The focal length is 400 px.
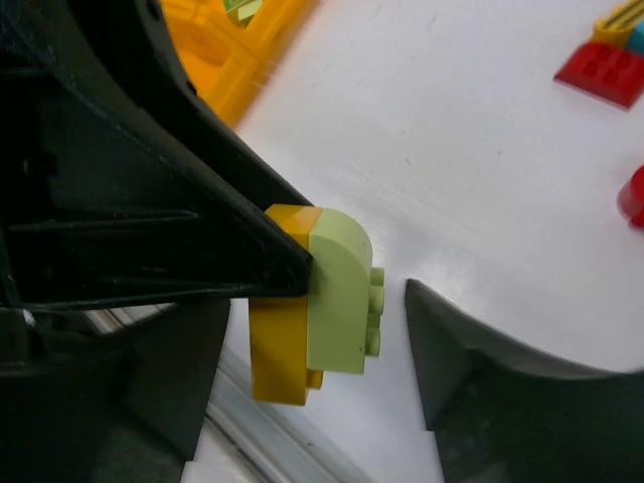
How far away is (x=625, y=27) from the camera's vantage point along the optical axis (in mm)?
295

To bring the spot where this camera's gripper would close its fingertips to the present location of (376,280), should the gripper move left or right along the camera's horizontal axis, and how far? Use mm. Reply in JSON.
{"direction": "right", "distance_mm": 21}

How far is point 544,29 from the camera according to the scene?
0.348 meters

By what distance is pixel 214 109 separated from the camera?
42.0cm

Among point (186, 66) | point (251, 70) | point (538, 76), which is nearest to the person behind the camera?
point (538, 76)

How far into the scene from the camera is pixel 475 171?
33.7 centimetres

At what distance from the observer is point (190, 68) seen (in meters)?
0.497

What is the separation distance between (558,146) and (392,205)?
0.142m

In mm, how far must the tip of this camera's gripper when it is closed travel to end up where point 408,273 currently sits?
199

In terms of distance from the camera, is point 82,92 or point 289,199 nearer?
point 82,92

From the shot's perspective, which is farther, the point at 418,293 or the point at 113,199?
the point at 418,293

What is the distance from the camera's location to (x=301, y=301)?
122 millimetres

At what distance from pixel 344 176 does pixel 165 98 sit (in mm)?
251

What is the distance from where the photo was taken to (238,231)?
4.29 inches

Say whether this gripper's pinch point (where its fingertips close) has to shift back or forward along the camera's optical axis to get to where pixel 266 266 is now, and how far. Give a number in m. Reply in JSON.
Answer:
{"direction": "back", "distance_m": 0.037}

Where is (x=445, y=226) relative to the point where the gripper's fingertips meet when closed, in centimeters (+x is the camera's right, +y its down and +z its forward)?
(10.2, -2.9, 18.4)

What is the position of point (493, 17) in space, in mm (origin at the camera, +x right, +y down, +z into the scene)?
(154, -209, 369)

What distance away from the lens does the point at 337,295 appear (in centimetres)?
11.9

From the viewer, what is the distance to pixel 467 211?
0.330m

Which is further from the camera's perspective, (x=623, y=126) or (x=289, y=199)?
(x=623, y=126)

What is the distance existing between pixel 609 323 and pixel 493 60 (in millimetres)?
242

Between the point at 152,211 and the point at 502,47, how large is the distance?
0.364 meters

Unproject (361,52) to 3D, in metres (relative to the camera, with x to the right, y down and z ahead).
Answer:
(0.033, -0.195, 0.413)

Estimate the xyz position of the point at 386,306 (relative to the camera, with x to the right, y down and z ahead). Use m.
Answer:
(0.047, 0.057, 0.334)

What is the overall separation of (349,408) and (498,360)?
0.274 meters

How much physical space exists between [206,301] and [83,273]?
36mm

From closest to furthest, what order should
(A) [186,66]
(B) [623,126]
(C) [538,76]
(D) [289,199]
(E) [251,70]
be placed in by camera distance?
(D) [289,199], (B) [623,126], (C) [538,76], (E) [251,70], (A) [186,66]
